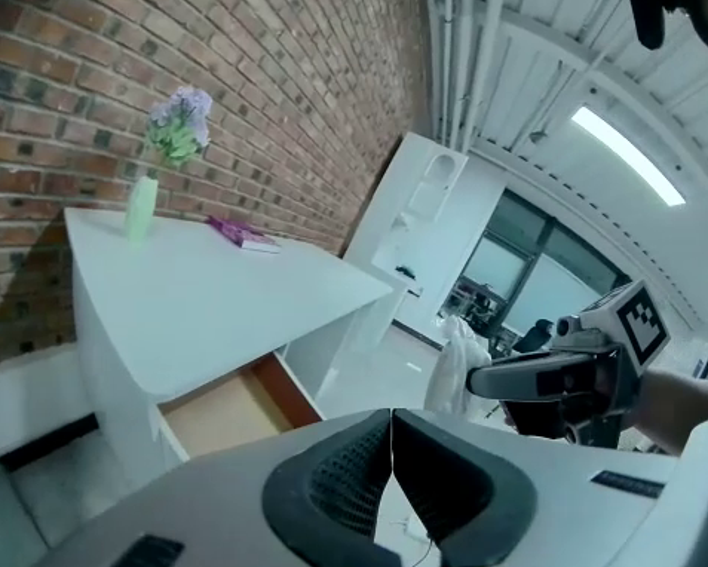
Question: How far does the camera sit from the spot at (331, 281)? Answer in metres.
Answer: 0.87 m.

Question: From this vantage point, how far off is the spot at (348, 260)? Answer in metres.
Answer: 2.11 m.

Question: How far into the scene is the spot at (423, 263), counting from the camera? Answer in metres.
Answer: 3.11 m.

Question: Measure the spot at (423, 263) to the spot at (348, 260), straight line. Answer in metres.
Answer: 1.46 m.

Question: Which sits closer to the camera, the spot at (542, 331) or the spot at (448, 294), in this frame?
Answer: The spot at (542, 331).

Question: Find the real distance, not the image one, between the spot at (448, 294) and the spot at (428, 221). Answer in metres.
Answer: 1.62 m.

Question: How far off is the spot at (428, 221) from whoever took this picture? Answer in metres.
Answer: 1.84 m.

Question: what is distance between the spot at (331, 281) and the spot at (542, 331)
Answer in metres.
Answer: 2.79 m.

